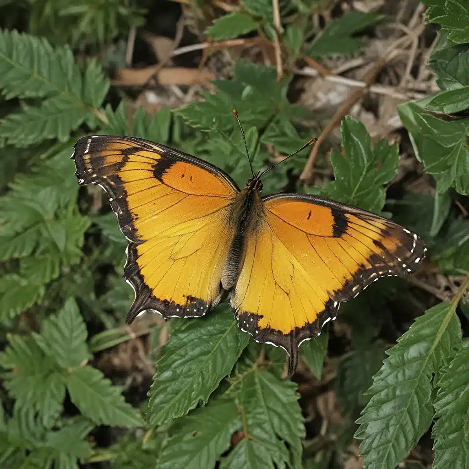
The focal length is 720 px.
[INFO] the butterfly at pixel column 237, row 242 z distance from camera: 15.6 cm
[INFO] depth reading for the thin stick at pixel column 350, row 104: 18.3 cm
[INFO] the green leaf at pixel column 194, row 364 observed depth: 15.3 cm
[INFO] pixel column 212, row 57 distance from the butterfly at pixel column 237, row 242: 7.9 cm
